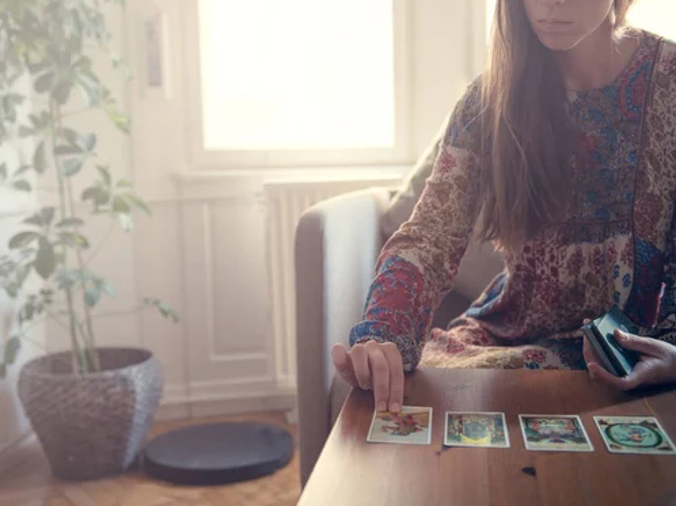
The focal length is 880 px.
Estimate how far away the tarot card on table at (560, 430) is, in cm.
85.6
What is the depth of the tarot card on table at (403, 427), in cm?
88.7
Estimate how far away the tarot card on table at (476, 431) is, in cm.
87.0
